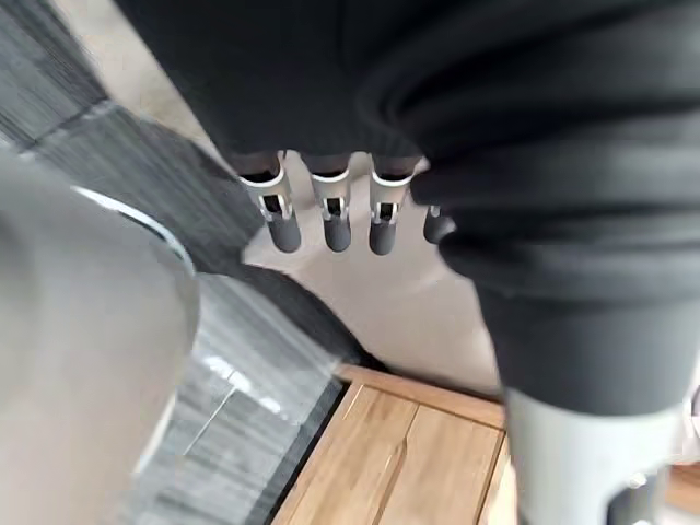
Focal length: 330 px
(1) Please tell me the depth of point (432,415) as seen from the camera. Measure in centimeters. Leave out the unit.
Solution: 62.5
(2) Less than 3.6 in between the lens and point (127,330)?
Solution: No
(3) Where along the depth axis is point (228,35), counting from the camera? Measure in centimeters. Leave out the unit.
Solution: 6.0
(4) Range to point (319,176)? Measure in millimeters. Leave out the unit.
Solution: 139
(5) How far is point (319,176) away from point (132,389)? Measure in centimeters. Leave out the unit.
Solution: 12.7
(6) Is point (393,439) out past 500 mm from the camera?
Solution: Yes
